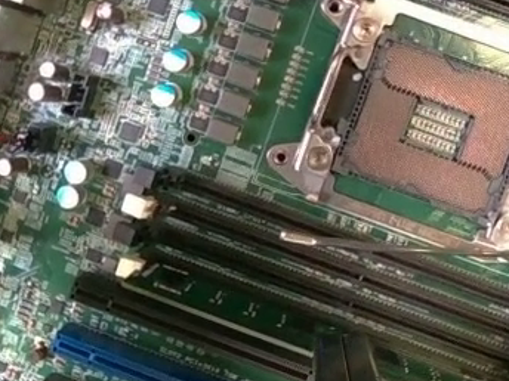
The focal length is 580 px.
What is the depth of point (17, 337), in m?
0.21
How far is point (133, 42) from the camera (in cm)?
20.7
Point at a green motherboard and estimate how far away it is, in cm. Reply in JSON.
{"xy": [160, 19], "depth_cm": 20.6}
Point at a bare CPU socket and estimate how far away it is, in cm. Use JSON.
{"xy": [435, 123], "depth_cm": 20.4}
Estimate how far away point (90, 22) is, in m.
0.20
